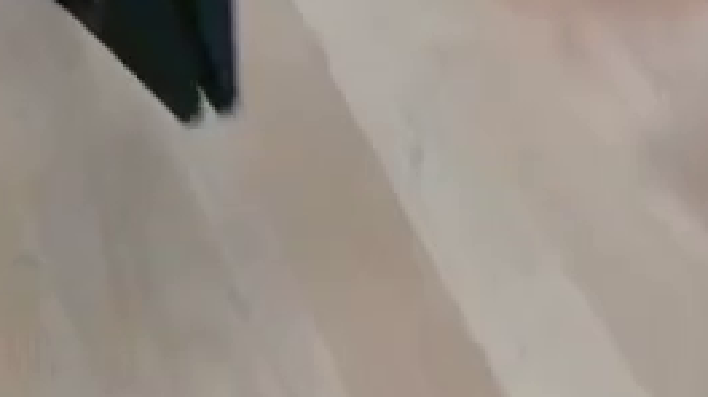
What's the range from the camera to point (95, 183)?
Roughly 30.1 cm.
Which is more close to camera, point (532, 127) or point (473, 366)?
Point (473, 366).
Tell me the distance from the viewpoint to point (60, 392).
Roughly 24.4 cm.
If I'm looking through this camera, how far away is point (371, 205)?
Roughly 31.5 cm.
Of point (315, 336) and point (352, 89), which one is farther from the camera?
Point (352, 89).
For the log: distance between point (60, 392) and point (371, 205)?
Roughly 12.6 cm.
